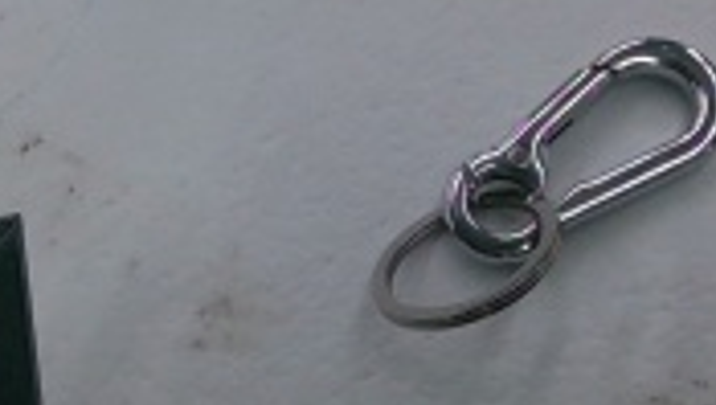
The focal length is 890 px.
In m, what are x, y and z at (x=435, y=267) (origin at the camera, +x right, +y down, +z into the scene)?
(0.013, 0.011, 0.147)

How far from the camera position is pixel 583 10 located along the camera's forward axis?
0.158 metres

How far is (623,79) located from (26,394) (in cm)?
10.6

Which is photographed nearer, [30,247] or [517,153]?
[517,153]

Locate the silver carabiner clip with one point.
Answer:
(562, 177)

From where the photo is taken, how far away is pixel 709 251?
139 mm

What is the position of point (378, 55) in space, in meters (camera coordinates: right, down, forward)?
(0.004, -0.027, 0.163)

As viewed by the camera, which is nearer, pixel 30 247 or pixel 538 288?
pixel 538 288

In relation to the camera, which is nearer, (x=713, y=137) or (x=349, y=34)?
(x=713, y=137)

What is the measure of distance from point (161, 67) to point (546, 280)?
3.31 inches

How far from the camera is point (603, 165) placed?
0.482 ft

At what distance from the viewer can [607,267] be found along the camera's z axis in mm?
141

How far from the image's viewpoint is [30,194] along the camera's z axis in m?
0.169

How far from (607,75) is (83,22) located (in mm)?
104

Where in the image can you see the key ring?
(468, 272)

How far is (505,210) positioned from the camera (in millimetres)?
144

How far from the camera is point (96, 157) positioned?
16.9 cm

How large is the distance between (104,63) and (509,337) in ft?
0.316

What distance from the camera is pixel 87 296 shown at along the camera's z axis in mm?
159
